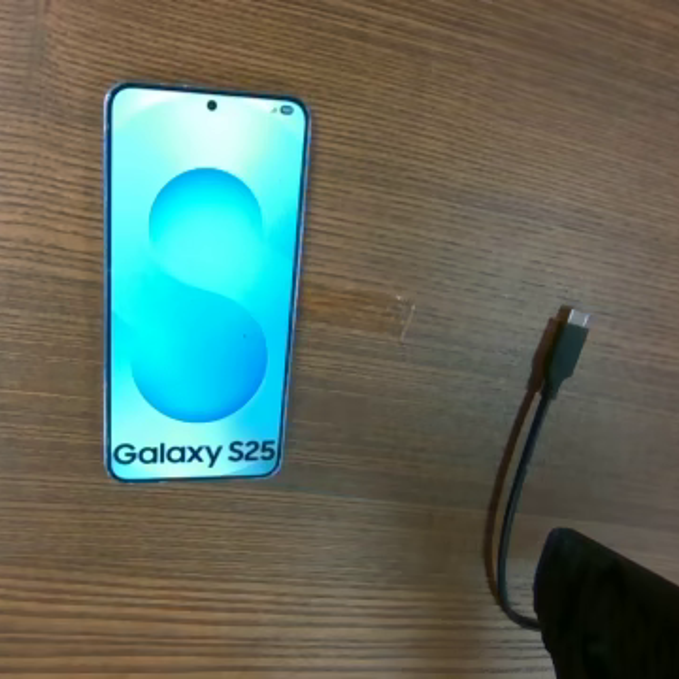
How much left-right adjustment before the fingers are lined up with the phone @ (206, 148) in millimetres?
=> 15 to the left
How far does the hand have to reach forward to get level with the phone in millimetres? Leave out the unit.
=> 144
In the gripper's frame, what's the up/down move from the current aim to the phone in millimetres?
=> 40 up
